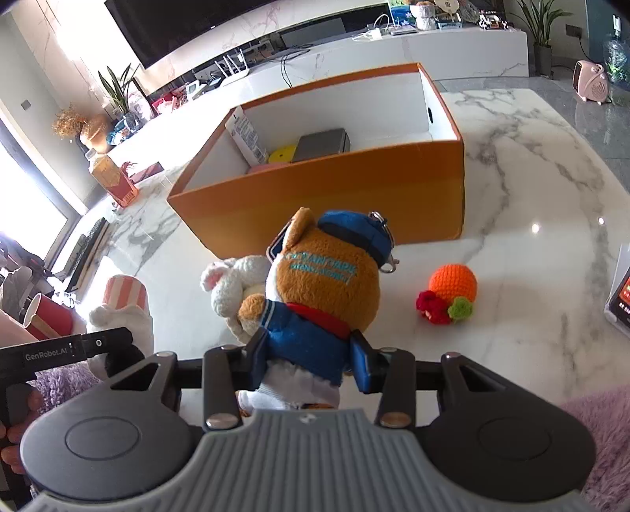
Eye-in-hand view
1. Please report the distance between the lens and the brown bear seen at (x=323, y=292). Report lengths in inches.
5in.
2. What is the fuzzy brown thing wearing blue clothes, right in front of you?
A plush toy
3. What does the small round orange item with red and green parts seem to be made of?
It seems to be made of crocheted yarn.
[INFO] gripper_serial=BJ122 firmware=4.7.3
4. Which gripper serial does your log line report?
BJ122
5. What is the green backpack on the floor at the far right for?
The backpack there is pink, not green.
